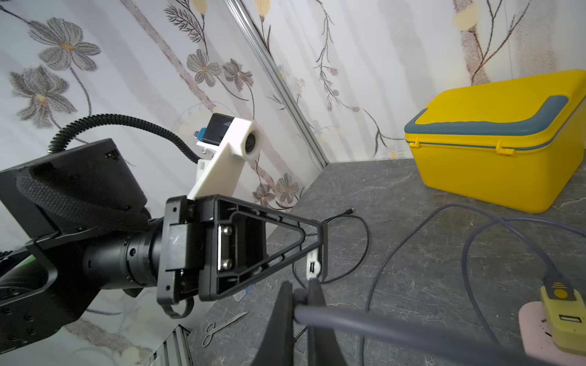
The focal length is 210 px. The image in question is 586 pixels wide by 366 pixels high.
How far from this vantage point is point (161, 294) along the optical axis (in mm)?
131

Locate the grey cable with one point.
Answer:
[396, 333]

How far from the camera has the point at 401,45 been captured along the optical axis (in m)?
0.483

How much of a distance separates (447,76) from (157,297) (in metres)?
0.606

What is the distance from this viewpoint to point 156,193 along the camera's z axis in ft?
1.881

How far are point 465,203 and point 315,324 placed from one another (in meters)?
0.473

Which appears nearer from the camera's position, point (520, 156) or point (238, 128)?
point (238, 128)

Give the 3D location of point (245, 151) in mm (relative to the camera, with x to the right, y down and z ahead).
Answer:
(-49, -24, 196)

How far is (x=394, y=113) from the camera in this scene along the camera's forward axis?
59.0 centimetres

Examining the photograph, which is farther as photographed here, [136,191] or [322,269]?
[136,191]

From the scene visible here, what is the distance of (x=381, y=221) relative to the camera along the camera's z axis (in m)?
0.493

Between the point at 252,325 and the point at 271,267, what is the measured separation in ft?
1.373

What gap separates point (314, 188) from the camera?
788 mm

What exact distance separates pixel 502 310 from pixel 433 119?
304 mm

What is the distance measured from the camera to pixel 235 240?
15.7cm

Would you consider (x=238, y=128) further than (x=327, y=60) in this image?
No

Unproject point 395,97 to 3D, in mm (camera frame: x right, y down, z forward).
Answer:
(267, -204, 561)

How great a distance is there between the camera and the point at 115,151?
164mm
